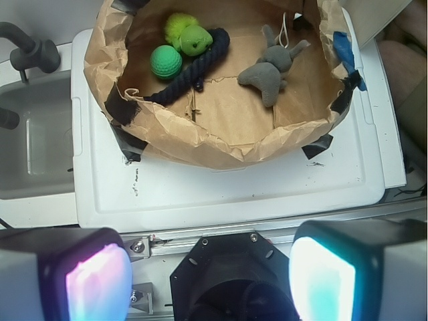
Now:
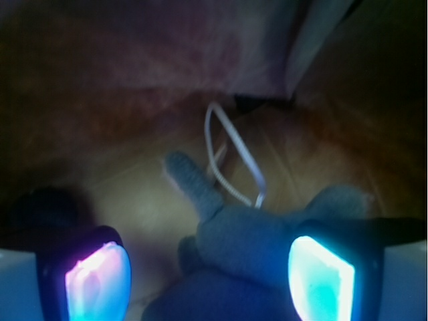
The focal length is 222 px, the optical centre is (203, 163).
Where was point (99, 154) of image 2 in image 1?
[238, 25]
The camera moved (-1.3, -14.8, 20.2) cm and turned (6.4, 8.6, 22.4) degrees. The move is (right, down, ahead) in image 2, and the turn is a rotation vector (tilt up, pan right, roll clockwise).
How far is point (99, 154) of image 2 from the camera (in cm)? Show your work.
Match in image 1: (238, 25)
Lens distortion: too large to triangulate
Depth ≈ 11.2 cm
